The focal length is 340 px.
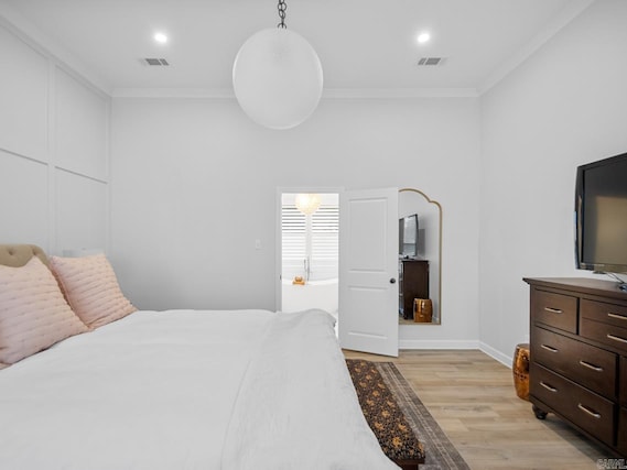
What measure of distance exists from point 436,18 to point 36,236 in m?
3.70

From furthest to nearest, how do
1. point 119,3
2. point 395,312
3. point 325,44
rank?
point 395,312
point 325,44
point 119,3

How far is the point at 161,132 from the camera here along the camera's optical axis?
387 centimetres

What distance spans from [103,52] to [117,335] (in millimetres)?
2736

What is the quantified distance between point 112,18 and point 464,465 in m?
3.92

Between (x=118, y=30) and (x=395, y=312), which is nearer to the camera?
(x=118, y=30)

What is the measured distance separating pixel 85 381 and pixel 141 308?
2913 millimetres

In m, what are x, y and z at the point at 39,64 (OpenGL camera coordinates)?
(-2.34, 1.45, -2.76)

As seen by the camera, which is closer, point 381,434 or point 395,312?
point 381,434

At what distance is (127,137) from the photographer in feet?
12.6

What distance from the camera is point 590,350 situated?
1981 mm

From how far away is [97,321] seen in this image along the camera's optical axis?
6.77 ft

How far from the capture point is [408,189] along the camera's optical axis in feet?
13.1

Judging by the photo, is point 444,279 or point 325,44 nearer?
point 325,44

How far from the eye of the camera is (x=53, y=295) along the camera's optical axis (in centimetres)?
179

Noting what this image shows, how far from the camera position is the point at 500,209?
3.60 meters

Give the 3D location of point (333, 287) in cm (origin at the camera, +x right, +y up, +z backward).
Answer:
(32, -87, -551)

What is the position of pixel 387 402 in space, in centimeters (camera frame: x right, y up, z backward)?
(45, -103, -208)

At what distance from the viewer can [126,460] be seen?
0.82 meters

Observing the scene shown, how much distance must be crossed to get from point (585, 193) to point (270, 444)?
247cm

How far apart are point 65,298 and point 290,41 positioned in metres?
2.00

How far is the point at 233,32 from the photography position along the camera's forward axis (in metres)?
2.80

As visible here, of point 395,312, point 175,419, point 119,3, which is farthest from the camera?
point 395,312
